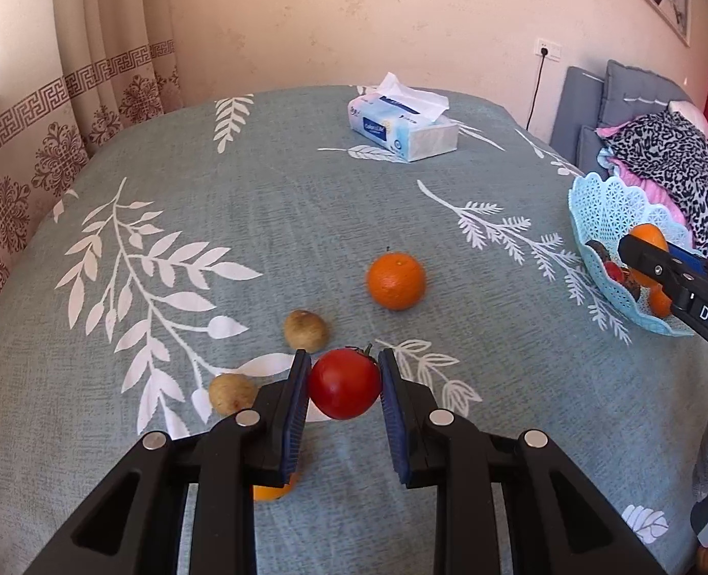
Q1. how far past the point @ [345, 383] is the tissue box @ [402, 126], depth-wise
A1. about 21.9 cm

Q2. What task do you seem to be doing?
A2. I seem to be picking up produce from the table, probably to gather it in the basket.

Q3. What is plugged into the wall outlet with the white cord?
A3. The cord at the wall outlet is black, not white, and what it powers can't be seen.

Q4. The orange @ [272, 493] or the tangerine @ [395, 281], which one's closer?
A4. the orange

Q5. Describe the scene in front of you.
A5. A table covered with a grey-green leaf-print cloth holds some fruit, a couple of round brown items and a pack of tissues, with a light blue openwork basket at the right. My gripper is in the foreground with a tomato between its jaws, and another dark gripper reaches in at the right edge. Behind the table are a patterned curtain, a pale wall and some grey cushions with clothes or fabric piled on them.

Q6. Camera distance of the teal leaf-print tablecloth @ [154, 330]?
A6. about 19.4 cm

